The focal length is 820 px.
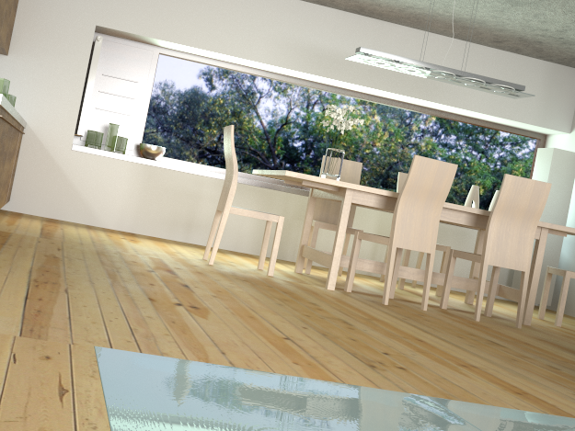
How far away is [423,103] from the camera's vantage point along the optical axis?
828cm

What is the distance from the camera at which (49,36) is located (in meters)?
7.05

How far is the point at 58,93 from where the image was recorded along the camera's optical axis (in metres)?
7.11

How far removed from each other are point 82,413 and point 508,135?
7695 mm

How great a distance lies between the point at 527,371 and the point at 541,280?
448 cm

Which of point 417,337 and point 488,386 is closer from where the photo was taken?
point 488,386

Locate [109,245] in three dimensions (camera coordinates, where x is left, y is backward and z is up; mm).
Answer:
(1260, -5726, -216)

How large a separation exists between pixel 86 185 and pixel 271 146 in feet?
6.33

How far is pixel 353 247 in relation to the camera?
5.90 metres

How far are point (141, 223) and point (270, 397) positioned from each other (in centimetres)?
528

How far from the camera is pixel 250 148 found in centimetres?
807

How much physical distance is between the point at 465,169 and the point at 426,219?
3.24 metres

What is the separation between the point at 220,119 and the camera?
26.1 feet

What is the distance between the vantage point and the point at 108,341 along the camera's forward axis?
2.56 metres

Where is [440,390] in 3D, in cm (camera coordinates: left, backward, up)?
(-53, -292, -61)

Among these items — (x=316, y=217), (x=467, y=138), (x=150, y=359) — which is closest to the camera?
(x=150, y=359)

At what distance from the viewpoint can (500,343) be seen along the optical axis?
469cm

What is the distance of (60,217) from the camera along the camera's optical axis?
23.6 ft

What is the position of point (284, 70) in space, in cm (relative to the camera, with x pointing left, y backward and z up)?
(3, -777, 139)

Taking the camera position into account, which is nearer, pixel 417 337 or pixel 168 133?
pixel 417 337

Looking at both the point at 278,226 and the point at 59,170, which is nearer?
the point at 278,226

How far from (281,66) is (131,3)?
1520 mm

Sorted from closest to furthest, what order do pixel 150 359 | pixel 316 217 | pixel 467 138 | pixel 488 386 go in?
1. pixel 150 359
2. pixel 488 386
3. pixel 316 217
4. pixel 467 138
